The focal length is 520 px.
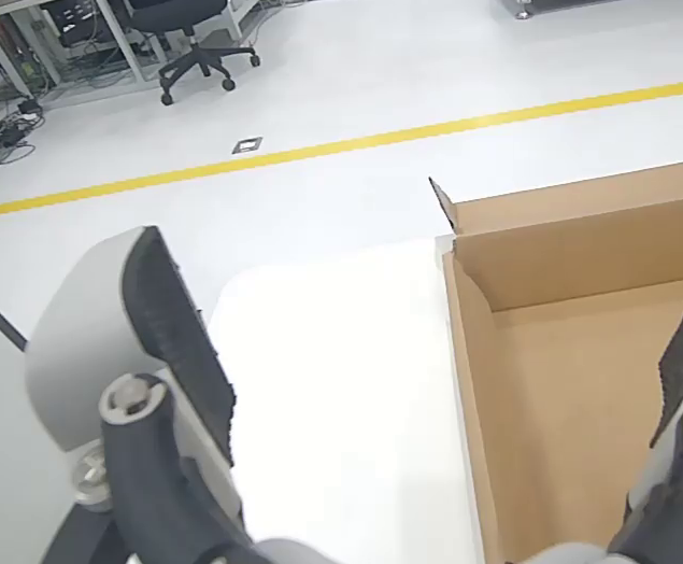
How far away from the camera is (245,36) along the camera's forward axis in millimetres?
3445

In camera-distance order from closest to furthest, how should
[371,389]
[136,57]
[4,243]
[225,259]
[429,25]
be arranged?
[371,389] < [225,259] < [4,243] < [429,25] < [136,57]

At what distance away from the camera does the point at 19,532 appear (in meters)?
0.549

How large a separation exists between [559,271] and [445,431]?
0.476ft

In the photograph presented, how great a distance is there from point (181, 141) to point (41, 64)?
1.850m

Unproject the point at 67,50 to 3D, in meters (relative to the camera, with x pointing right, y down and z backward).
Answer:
(-1.956, -1.655, -3.839)

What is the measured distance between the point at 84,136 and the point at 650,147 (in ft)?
9.218

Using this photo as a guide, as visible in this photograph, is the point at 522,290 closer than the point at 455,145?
Yes

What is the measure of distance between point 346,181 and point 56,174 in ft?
5.202

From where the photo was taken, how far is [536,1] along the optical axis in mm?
2746

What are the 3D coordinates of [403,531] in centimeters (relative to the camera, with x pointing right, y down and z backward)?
(3.7, 14.6, -30.5)

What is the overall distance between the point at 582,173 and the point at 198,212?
4.615ft

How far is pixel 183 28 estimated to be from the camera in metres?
2.834

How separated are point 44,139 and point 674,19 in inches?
135.06

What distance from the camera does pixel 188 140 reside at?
254.6 centimetres

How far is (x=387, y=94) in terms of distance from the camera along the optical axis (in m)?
2.367

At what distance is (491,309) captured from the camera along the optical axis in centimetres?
38.7

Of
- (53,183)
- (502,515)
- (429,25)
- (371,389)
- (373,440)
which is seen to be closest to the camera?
(502,515)

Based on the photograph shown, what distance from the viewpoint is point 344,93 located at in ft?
8.209

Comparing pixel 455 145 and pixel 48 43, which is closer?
pixel 455 145

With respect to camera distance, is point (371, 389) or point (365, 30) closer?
point (371, 389)

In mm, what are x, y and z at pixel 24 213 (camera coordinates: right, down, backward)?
(-1377, -301, -2422)

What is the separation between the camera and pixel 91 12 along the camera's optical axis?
11.662ft
